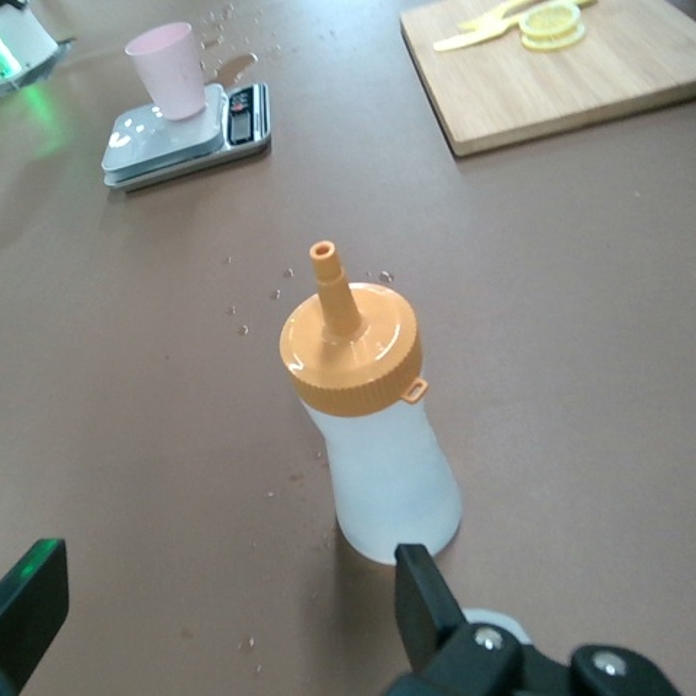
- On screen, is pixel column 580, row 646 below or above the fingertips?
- Pixel column 580, row 646 appears below the fingertips in the picture.
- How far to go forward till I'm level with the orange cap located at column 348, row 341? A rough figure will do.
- Roughly 2in.
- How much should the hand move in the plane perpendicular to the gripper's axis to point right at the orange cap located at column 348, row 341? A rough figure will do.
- Move 2in right and 2in up to align with the orange cap located at column 348, row 341.
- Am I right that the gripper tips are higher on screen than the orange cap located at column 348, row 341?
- No.
